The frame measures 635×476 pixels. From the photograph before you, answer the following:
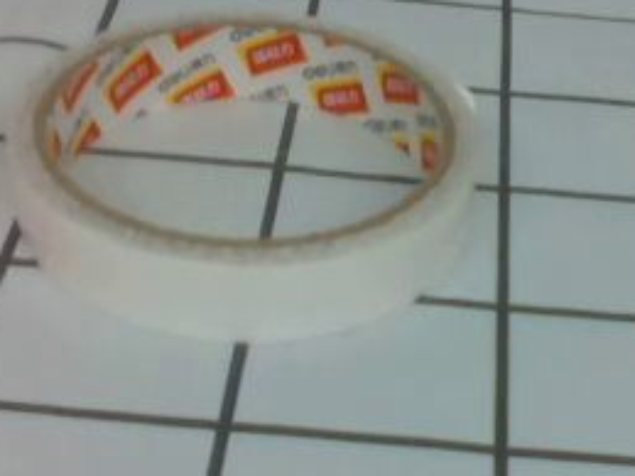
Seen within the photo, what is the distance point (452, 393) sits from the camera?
0.302 m

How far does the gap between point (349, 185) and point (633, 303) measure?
7.4 centimetres

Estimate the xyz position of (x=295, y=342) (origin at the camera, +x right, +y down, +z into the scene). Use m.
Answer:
(-0.005, 0.022, 0.311)

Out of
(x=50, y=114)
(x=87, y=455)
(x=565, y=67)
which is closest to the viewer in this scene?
(x=87, y=455)

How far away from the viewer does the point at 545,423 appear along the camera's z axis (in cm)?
29.6

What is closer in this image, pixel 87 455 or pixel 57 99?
pixel 87 455

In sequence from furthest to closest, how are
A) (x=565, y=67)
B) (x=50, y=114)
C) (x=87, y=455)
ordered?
(x=565, y=67) → (x=50, y=114) → (x=87, y=455)

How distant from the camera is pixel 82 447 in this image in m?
0.284

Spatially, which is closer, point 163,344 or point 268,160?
point 163,344

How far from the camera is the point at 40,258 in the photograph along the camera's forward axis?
12.68 inches

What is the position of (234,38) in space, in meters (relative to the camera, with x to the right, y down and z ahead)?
(-0.020, -0.049, 0.371)

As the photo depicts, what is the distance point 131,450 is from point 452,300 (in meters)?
0.082

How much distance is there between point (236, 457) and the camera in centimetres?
28.4

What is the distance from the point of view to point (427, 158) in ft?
1.159

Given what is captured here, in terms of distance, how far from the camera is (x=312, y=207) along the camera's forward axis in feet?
1.144

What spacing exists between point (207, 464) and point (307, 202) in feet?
0.285

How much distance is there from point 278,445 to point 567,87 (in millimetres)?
159

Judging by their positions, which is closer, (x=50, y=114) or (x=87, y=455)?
(x=87, y=455)

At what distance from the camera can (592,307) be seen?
32.7cm

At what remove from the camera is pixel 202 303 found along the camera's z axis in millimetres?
305

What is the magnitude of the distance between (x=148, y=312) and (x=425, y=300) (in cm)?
6.0

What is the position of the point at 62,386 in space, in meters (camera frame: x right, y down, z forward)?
(-0.050, 0.030, 0.296)

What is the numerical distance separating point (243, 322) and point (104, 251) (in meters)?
0.032
